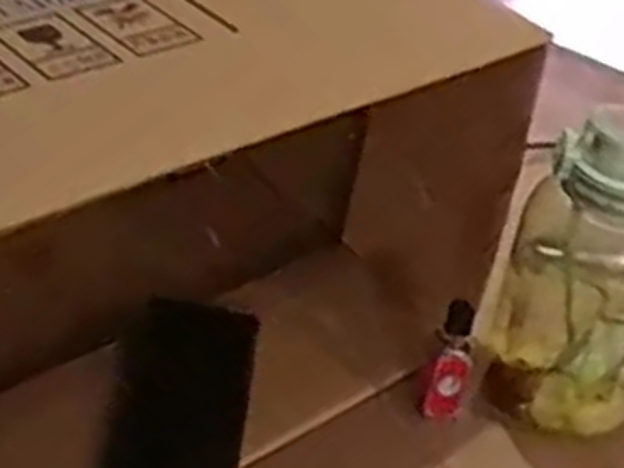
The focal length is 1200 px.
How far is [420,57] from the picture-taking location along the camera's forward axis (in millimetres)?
918

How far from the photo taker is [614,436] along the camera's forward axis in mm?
787

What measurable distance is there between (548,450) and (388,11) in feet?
1.057

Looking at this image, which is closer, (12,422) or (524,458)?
(12,422)

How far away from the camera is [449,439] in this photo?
2.537 feet

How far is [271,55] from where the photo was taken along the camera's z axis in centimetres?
86.9

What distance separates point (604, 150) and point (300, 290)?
256mm

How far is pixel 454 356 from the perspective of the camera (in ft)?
2.490

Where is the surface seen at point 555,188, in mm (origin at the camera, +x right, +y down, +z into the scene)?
(149, -28, 729)

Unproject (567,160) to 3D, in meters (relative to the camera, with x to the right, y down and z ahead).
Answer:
(0.150, -0.043, 0.700)

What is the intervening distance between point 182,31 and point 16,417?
0.250 meters

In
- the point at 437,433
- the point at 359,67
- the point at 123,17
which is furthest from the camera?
the point at 359,67

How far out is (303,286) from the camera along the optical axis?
85.6 cm

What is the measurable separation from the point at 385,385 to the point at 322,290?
3.55 inches

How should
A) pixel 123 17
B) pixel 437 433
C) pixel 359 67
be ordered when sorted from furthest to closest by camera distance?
pixel 359 67 > pixel 437 433 > pixel 123 17

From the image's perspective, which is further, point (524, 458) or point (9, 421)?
point (524, 458)

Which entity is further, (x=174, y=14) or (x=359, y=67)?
(x=359, y=67)

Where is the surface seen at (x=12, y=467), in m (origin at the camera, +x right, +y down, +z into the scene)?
(-0.170, 0.133, 0.689)

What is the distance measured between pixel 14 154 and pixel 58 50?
127 mm

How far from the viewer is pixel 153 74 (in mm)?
633

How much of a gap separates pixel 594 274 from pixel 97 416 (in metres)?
0.312

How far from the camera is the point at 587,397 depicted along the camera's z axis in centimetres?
76.9

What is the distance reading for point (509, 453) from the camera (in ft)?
2.590
